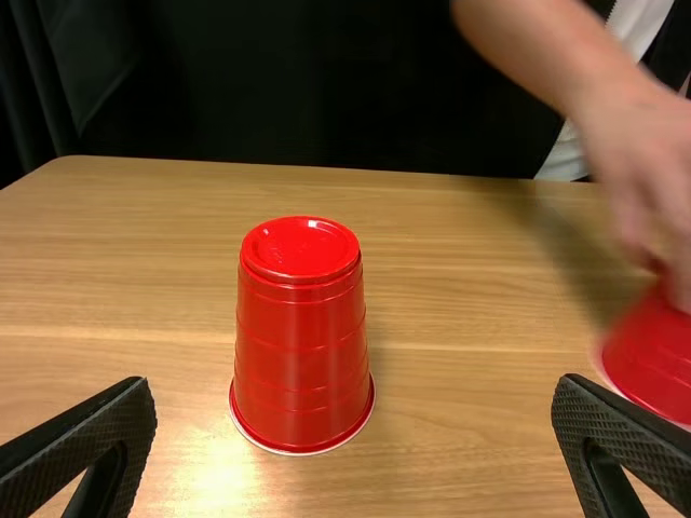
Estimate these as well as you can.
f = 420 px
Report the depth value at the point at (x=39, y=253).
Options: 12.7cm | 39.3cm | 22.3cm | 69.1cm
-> 39.3cm
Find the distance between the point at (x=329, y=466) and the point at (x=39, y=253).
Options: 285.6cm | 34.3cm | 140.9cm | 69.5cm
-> 34.3cm
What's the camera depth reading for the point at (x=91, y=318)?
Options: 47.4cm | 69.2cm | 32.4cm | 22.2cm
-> 32.4cm
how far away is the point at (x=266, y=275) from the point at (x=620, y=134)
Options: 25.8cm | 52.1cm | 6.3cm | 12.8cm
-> 25.8cm
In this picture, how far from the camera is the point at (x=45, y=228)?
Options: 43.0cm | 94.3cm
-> 43.0cm
